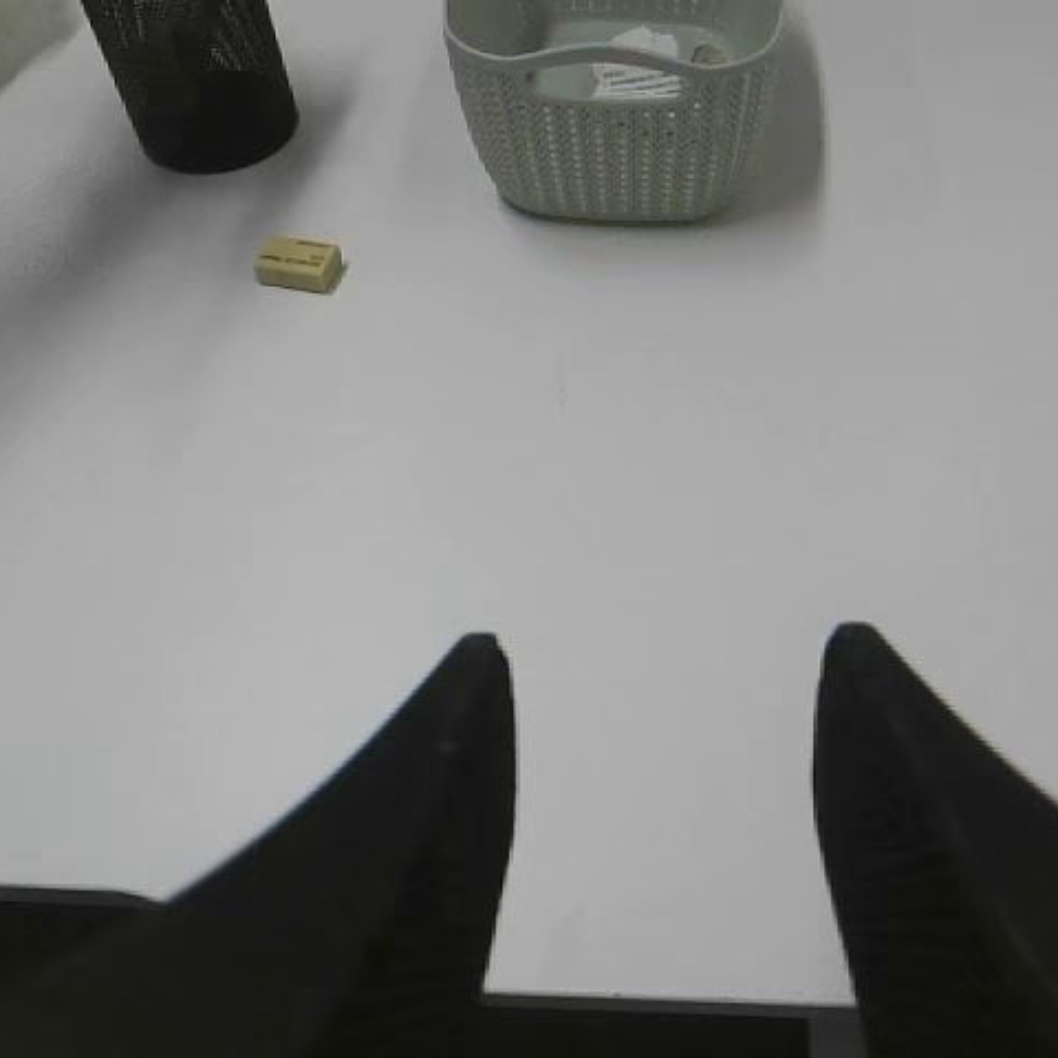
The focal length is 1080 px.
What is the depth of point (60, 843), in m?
0.339
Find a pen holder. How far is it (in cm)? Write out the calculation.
Position in the image: (195, 65)
Edges: (122, 96), (278, 49)
Span in pixels = sqrt((278 - 122)**2 + (96 - 49)**2) = 163 px
True span ~ 7.5 cm
Depth = focal length * true span / span in pixels = 1080 * 7.5 / 163 = 49.7 cm
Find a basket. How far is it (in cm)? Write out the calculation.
Position in the image: (591, 126)
Edges: (463, 111), (768, 111)
Span in pixels = 768 - 463 = 305 px
True span ~ 13.5 cm
Depth = focal length * true span / span in pixels = 1080 * 13.5 / 305 = 47.8 cm
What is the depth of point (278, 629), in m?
0.386
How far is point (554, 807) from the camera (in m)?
0.350
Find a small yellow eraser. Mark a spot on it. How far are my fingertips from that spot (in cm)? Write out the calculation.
Where the fingertips would meet: pixel (671, 715), depth ~ 12.1 cm
Small yellow eraser: pixel (292, 263), depth ~ 48.4 cm
Forward = object depth - fingertip depth = 48.4 - 12.1 = 36.3 cm
Right of the fingertips ~ -17.2 cm
Down from the fingertips ~ -12.6 cm
Distance = sqrt(forward**2 + right**2 + down**2) = sqrt(36.3**2 + (-17.2)**2 + (-12.6)**2) = 42.1 cm
